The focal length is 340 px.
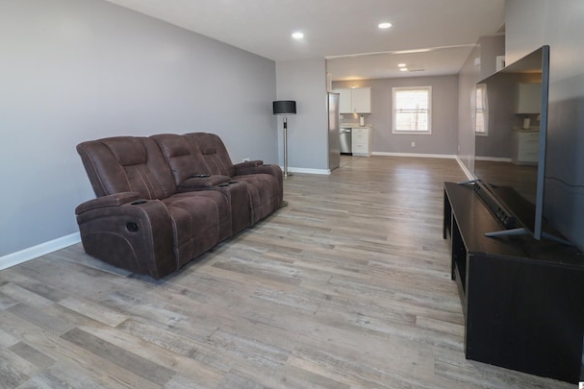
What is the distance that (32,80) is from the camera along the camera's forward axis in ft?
9.29

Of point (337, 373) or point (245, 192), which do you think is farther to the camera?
point (245, 192)

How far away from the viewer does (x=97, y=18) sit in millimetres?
3306

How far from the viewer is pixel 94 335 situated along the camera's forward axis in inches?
71.9

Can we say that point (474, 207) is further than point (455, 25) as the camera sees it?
No

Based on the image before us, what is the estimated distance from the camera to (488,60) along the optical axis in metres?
4.81

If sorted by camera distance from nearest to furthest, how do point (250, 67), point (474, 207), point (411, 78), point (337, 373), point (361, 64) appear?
1. point (337, 373)
2. point (474, 207)
3. point (250, 67)
4. point (361, 64)
5. point (411, 78)

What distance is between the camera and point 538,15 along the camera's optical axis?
2352mm

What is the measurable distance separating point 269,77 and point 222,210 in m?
4.33

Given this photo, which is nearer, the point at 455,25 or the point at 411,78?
the point at 455,25

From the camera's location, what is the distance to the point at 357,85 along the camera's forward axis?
10003 millimetres

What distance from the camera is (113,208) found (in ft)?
8.16

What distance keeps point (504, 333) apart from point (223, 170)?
3.24 metres

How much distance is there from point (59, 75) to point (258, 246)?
2321 mm

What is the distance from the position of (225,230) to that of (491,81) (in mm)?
2370

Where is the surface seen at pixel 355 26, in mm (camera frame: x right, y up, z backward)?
(804, 2127, -4297)

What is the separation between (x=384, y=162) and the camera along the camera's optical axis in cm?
841

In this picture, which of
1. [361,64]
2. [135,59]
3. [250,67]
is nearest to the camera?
[135,59]

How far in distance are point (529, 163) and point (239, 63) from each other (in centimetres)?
489

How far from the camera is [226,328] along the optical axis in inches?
74.3

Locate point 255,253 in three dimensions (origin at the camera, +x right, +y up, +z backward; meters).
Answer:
(-0.32, -0.51, -2.96)

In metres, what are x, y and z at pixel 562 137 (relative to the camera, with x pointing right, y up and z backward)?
(1.50, 0.31, -1.87)

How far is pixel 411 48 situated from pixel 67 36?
15.6 feet
